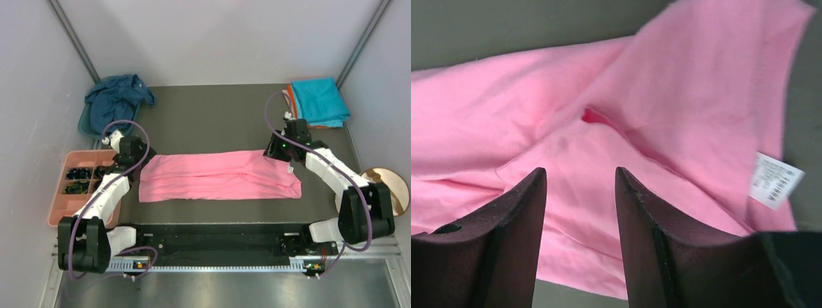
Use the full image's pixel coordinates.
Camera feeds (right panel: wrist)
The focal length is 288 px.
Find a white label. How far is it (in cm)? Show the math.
Location: (776, 180)
Edges: (764, 203), (782, 161)
Span in the image = √((782 - 764)² + (203 - 161)²) = 46 px
Physical span ≈ 3.1 cm
Depth = focal length × physical span / span in the image = 288 × 3.1 / 46 = 19.4 cm
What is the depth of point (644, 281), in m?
0.079
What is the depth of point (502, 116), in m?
0.245
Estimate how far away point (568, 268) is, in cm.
26.6
